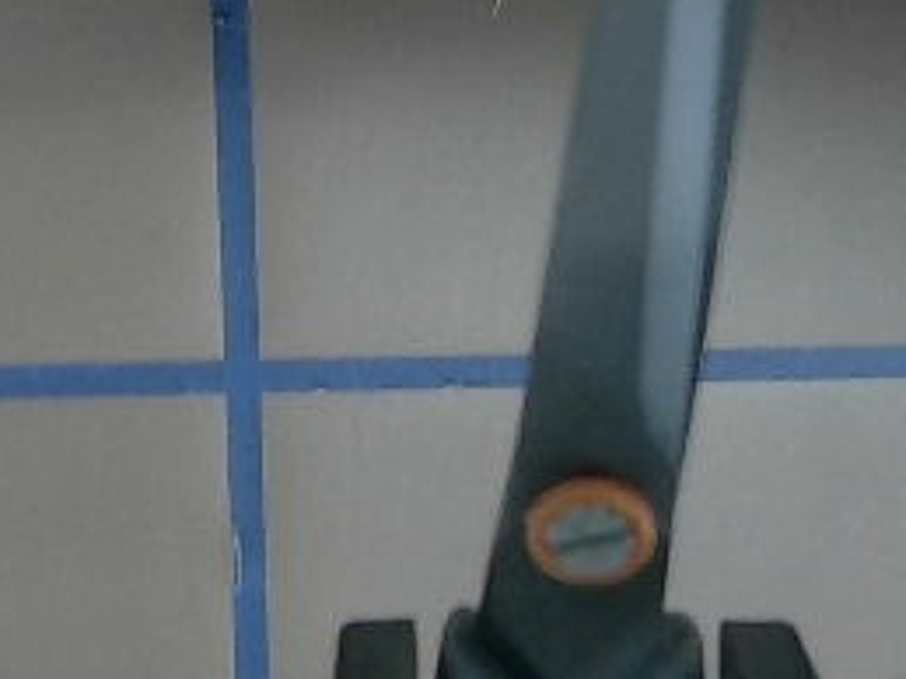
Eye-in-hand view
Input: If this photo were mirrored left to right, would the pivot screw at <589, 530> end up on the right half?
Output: no
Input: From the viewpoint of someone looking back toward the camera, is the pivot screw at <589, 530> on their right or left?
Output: left
